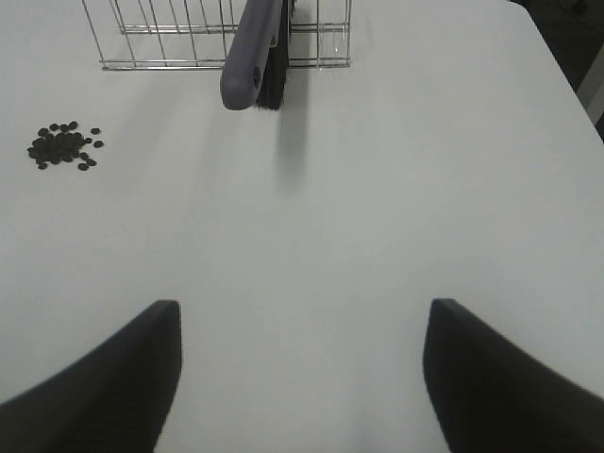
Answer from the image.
The spot at pixel [490, 213] appears at a camera distance of 439 mm.
The image puts the spot at pixel [132, 142] at a depth of 501 mm.
The Euclidean distance from the spot at pixel [79, 232] to the spot at pixel [565, 411] measures 430 mm.
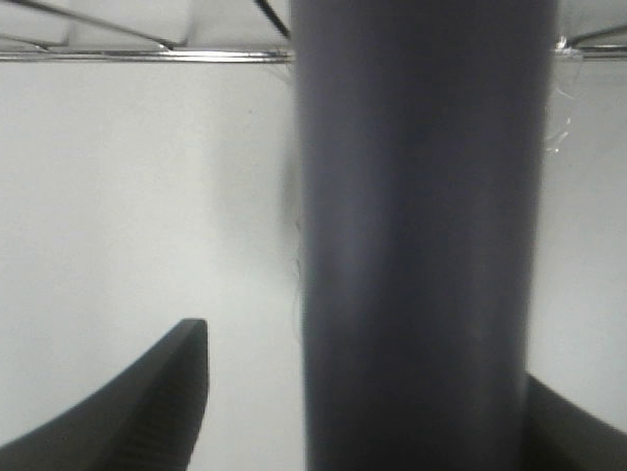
The spot at pixel [508, 449] appears at a camera distance of 81 mm.
The image puts the spot at pixel [124, 99] at a depth of 164 mm.
The Euclidean distance from the spot at pixel [508, 449] to the spot at pixel [16, 340] measures 184 mm.
